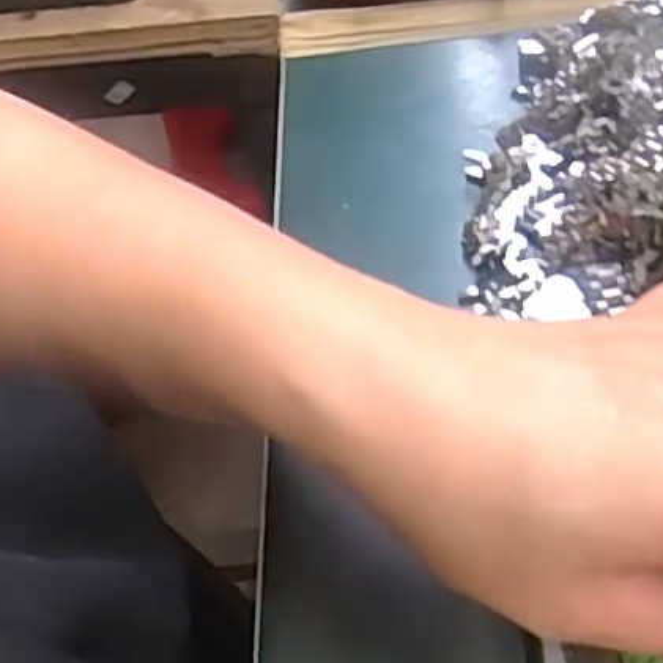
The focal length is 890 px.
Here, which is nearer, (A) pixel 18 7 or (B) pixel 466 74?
(B) pixel 466 74

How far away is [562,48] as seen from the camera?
394 millimetres

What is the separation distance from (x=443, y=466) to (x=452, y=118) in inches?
9.79

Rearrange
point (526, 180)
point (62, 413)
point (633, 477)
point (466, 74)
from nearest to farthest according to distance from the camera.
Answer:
point (633, 477), point (62, 413), point (526, 180), point (466, 74)

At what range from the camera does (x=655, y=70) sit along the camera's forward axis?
353mm

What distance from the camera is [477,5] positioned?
1.455 ft

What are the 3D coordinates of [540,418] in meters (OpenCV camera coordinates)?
(0.043, 0.018, 0.180)

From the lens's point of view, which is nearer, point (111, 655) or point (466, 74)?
point (111, 655)

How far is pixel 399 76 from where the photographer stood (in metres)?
0.421

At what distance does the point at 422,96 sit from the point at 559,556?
276 millimetres

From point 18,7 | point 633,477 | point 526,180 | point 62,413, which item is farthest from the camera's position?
point 18,7

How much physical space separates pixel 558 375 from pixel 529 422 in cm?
1.4

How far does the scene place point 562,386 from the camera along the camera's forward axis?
0.184 metres

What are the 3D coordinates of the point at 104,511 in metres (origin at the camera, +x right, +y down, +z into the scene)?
(-0.052, 0.042, 0.215)

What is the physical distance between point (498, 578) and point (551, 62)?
27.7cm

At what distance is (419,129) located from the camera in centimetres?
39.3

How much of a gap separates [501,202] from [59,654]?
0.746 ft

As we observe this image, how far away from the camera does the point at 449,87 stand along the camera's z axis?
40.8 centimetres

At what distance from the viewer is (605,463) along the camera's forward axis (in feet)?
0.569

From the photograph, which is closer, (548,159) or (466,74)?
(548,159)

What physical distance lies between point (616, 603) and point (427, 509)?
0.048 metres

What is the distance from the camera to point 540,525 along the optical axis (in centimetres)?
17.7

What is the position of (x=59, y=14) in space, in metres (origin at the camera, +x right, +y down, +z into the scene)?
(-0.153, -0.180, 0.523)
